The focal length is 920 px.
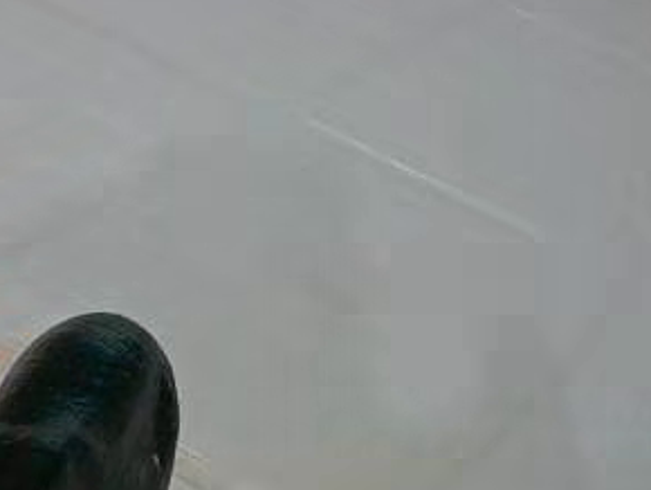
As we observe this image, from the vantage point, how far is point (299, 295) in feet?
0.736

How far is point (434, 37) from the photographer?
330 mm

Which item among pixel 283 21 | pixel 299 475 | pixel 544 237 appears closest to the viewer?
pixel 299 475

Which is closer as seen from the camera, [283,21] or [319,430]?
[319,430]

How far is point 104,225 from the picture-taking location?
234 millimetres

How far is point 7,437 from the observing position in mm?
76

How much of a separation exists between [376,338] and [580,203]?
0.284 feet

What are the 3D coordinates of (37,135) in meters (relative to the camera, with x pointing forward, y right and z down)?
(0.257, -0.077, -0.029)

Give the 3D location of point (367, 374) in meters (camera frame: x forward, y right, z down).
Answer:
(0.209, 0.010, 0.030)

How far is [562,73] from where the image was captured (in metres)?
0.322

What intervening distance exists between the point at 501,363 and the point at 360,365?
0.114 feet

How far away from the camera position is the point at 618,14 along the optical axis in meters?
0.363

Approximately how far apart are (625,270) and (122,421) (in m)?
0.190

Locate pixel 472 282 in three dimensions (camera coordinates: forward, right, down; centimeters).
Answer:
(23.6, 3.8, 1.0)

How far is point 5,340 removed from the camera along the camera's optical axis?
20.3 cm

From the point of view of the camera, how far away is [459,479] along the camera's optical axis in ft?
0.628

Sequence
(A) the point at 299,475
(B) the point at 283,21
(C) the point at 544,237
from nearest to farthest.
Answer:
1. (A) the point at 299,475
2. (C) the point at 544,237
3. (B) the point at 283,21

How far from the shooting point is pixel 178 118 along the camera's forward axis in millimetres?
273

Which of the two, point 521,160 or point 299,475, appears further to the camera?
point 521,160

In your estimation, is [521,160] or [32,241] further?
[521,160]

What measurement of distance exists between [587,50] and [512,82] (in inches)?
1.69

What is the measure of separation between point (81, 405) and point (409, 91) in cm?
23.2
